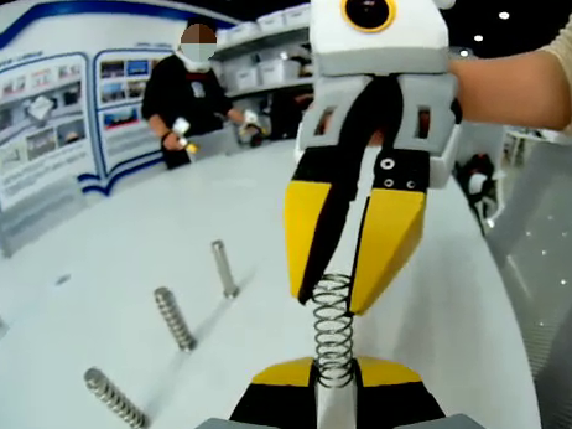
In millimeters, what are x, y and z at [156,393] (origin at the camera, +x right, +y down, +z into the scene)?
(-102, 126, 144)

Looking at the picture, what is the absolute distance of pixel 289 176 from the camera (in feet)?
2.269

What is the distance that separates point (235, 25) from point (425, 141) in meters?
3.877

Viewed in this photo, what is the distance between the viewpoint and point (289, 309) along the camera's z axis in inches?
8.66

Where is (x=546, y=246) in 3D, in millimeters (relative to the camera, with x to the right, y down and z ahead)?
(261, 27, 166)

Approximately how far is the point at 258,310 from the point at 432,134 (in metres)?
0.197

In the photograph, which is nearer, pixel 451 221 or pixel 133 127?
pixel 451 221

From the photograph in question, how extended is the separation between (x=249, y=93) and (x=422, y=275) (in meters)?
2.575

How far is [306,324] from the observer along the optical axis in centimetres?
19.9

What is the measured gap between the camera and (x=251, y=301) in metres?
0.237

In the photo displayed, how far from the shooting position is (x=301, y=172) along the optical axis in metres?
0.112

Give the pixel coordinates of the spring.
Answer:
(332,326)

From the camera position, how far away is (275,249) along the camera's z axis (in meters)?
0.325

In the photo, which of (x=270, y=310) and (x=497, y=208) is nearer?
(x=270, y=310)

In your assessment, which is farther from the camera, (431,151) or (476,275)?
(476,275)

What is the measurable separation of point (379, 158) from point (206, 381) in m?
0.180

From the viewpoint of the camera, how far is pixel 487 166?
783 millimetres

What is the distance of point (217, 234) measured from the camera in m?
0.395
